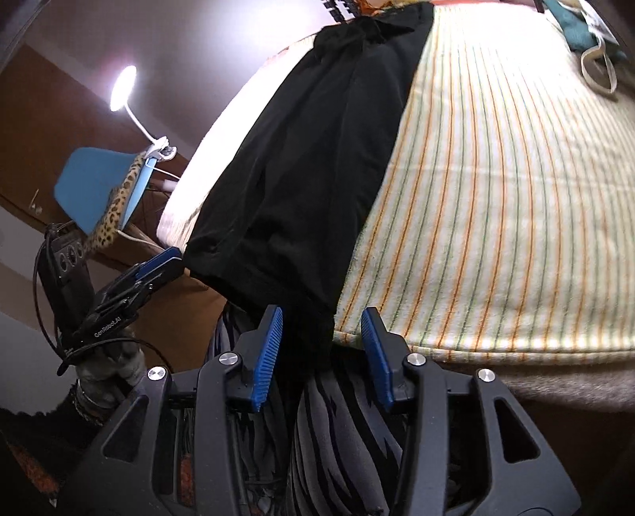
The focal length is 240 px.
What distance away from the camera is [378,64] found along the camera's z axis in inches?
7.96

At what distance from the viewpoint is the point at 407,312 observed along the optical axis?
0.380ft

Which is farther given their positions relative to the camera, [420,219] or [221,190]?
[221,190]

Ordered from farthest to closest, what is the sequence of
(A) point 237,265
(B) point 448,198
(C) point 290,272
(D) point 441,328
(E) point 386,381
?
(A) point 237,265 > (C) point 290,272 > (B) point 448,198 > (D) point 441,328 > (E) point 386,381

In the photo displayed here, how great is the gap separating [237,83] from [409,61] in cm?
87.5

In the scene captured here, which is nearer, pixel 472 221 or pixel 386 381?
pixel 386 381

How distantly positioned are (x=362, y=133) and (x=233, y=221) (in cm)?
13.7

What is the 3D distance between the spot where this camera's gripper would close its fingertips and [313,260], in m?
0.04

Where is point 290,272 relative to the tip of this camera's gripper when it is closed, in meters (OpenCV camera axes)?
(-0.017, -0.024, 0.026)

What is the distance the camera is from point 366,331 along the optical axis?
0.10 m

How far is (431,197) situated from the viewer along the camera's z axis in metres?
0.13

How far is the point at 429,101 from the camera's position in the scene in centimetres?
15.5

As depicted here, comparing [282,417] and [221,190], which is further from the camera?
[221,190]

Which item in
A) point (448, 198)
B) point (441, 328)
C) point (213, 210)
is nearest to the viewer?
point (441, 328)

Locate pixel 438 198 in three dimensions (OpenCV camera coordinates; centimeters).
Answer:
(7.2, -3.2, 12.7)

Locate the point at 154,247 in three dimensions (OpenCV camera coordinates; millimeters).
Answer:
(-559, -19, 713)

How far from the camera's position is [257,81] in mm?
432

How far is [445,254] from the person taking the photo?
11.5 cm

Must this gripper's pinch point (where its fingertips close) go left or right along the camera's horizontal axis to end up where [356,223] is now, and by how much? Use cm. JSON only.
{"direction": "right", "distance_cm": 2.4}

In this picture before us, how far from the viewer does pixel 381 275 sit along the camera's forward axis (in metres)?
0.13

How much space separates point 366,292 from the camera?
0.430ft

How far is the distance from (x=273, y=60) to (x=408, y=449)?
718 millimetres

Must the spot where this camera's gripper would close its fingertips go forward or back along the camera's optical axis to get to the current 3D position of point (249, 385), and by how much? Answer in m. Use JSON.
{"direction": "back", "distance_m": 0.060}

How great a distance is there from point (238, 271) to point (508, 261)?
0.592 ft

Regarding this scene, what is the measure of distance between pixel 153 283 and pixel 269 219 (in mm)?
135

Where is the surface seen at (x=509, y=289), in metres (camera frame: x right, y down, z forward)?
(0.094, 0.018, 0.090)

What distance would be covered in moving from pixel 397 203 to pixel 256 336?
0.356ft
